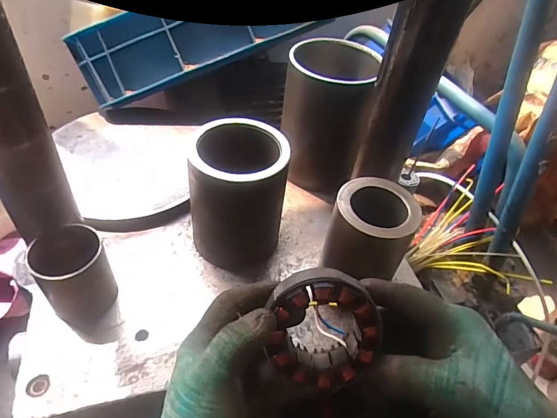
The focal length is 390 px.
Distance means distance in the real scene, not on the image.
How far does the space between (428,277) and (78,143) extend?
0.584 metres

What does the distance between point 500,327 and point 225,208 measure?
44.4 cm

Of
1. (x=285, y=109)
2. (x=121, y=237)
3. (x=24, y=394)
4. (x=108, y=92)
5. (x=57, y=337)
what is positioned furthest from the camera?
(x=108, y=92)

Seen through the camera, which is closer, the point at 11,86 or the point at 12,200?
the point at 11,86

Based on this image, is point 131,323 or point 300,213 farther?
point 300,213

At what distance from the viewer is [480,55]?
3.953 ft

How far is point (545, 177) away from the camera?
977 millimetres

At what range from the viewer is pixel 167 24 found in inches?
23.99

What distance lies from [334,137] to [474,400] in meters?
0.402

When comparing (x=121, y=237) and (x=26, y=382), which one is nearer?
(x=26, y=382)

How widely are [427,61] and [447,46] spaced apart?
0.070ft

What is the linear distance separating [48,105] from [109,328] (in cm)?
68.9

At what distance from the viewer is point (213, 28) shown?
0.626 metres

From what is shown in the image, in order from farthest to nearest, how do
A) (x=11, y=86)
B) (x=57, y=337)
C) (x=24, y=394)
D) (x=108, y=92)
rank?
(x=108, y=92) > (x=57, y=337) > (x=24, y=394) > (x=11, y=86)

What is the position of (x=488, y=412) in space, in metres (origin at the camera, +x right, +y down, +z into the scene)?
(0.128, 0.124, 0.241)

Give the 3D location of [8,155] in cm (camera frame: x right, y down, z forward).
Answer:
(-24.4, -4.9, 35.6)

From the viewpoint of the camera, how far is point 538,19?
0.452 m

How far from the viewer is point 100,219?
1.721 ft

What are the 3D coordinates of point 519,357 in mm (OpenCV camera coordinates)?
(416, 256, 680)

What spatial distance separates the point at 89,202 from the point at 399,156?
0.413m

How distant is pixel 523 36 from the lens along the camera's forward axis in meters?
0.473

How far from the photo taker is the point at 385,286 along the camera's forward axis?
310 mm

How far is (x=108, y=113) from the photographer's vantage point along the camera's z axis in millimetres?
678
